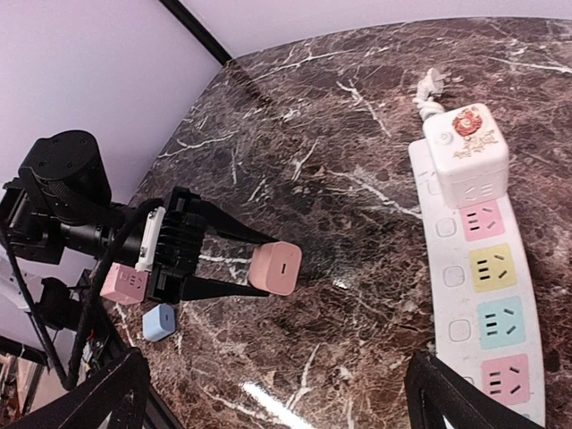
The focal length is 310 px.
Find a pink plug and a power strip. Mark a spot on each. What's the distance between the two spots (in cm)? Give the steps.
Pink plug: at (274, 265), depth: about 24.2 cm
Power strip: at (487, 331), depth: about 16.8 cm
Gap in the image plane: about 15.3 cm
Depth gap = 24.2 - 16.8 = 7.4 cm
Total distance = sqrt(gap in the image plane^2 + depth gap^2) = sqrt(15.3^2 + 7.4^2) = 17.0 cm
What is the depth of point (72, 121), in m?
0.598
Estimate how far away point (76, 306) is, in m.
0.488
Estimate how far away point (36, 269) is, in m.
0.582
